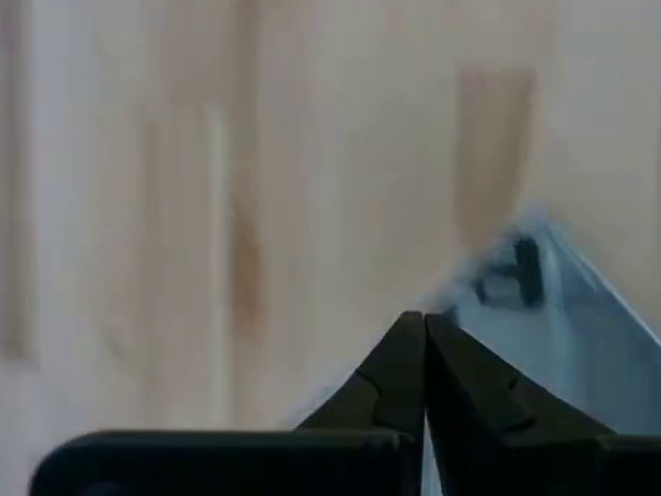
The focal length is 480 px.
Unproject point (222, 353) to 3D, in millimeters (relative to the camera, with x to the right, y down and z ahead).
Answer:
(-46, 46, 214)

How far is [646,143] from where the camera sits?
0.18 m

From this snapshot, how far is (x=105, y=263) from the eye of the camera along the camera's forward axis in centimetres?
22.0

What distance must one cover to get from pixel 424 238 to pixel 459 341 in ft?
0.38

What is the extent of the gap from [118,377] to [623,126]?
0.24 m

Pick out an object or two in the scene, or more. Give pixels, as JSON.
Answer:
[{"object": "clear jewel case", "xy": [582, 347]}]

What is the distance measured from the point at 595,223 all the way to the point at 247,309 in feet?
0.50

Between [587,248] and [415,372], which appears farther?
[587,248]

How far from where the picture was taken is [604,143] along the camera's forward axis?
0.609 ft

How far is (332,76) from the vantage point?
0.20 meters

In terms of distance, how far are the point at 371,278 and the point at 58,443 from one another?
6.29 inches

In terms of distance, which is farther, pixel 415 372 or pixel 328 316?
pixel 328 316

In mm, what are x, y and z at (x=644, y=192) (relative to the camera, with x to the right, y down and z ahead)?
(130, -23, 184)

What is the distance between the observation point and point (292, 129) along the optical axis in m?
0.21

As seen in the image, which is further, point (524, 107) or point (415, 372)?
point (524, 107)

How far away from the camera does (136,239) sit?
0.715 feet

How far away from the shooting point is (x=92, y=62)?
218 millimetres

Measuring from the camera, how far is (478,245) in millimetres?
195
